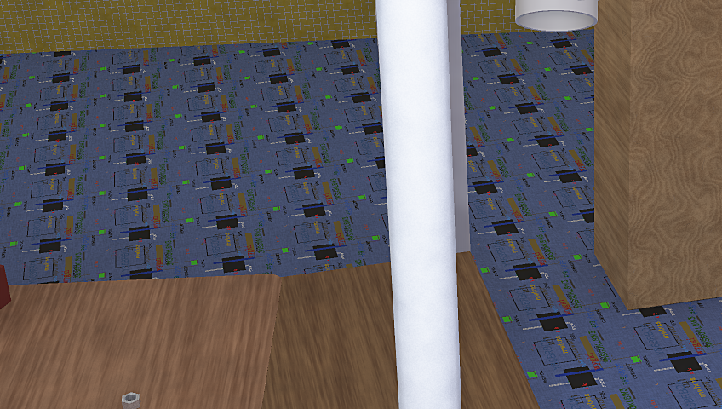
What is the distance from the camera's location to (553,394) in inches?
105.02

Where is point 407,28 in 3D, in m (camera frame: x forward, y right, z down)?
(0.837, 0.026, -0.097)

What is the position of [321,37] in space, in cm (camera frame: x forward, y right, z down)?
(423.6, -11.0, -46.3)

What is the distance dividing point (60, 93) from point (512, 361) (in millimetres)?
2797

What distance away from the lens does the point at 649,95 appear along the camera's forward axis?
2.685 m

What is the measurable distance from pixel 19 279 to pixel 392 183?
2.397 m

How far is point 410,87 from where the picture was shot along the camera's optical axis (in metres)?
0.852

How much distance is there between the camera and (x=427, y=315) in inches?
35.97

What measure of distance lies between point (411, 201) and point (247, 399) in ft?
1.897

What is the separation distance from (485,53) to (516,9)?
2.734 m

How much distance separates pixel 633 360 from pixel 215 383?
1.448 m

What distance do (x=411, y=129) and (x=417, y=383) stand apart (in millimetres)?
170

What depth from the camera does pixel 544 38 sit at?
4134 mm

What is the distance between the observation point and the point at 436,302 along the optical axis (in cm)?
91.1

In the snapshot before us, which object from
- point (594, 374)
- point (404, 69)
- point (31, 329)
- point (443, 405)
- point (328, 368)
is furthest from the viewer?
point (594, 374)

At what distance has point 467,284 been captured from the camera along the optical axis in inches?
61.84

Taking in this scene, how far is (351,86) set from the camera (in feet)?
12.920

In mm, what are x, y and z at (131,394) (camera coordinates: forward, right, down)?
(1420, -214, 177)

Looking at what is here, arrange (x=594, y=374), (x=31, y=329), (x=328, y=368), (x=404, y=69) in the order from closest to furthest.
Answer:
(x=404, y=69), (x=328, y=368), (x=31, y=329), (x=594, y=374)

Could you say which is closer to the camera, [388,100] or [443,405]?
[388,100]

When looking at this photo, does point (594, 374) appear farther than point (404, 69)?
Yes

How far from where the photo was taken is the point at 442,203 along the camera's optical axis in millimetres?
887
